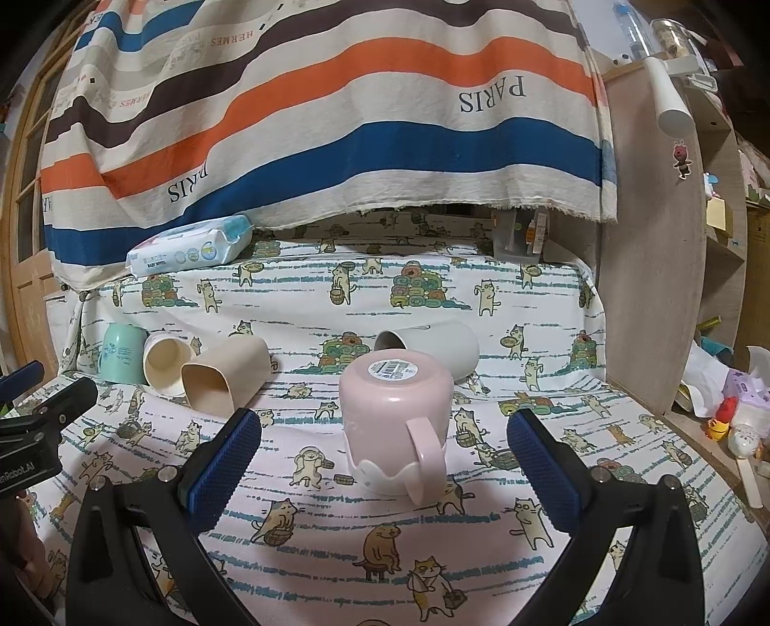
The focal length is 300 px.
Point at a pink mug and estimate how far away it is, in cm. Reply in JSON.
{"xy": [397, 419], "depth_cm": 17.7}
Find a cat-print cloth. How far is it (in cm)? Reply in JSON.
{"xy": [337, 544], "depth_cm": 15.0}
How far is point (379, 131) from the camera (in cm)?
29.5
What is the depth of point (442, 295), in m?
0.389
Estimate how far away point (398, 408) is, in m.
0.177
